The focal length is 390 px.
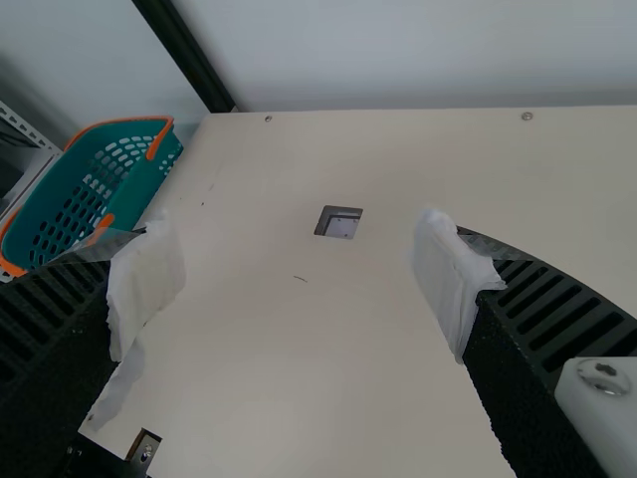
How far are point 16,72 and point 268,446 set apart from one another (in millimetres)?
1193

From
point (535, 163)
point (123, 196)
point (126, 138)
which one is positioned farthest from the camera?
point (126, 138)

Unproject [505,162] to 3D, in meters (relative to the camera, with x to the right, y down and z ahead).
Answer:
(0.244, -0.099, 0.510)

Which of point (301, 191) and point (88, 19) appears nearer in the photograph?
point (301, 191)

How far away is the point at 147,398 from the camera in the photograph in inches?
20.35

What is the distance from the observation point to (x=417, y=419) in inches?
15.56

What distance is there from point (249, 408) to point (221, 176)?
401 millimetres

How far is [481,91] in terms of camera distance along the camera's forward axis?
60.4cm

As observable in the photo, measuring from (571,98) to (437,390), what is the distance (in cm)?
46.2

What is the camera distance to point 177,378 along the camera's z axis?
51.7 centimetres

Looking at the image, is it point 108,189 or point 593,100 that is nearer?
point 593,100

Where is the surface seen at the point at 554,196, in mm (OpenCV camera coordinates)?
(281, -50, 462)

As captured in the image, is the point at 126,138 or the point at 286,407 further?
the point at 126,138

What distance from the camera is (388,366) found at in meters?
0.432

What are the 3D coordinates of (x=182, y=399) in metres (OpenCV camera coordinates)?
(-0.176, 0.207, 0.498)

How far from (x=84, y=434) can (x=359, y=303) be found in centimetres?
41.4

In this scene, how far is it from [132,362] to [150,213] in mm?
276

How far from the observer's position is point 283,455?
42.3 centimetres

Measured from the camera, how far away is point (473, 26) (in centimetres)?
52.9

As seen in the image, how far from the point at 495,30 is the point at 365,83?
0.710 feet

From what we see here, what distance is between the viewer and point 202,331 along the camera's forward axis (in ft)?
1.777

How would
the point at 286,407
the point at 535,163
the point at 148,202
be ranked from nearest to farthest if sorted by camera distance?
the point at 286,407 < the point at 535,163 < the point at 148,202

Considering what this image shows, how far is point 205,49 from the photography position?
0.738 meters
